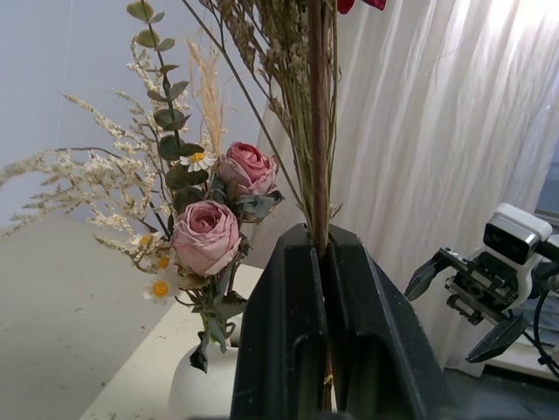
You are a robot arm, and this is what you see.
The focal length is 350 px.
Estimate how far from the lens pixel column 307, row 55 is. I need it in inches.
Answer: 3 inches
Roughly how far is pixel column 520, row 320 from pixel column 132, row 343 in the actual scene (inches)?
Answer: 17 inches
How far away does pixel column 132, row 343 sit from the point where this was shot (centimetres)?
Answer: 43 centimetres
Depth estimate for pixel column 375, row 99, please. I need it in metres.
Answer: 1.32 metres
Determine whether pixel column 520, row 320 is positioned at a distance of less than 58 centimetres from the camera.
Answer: yes
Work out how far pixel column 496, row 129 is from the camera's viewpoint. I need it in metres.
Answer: 1.27 metres
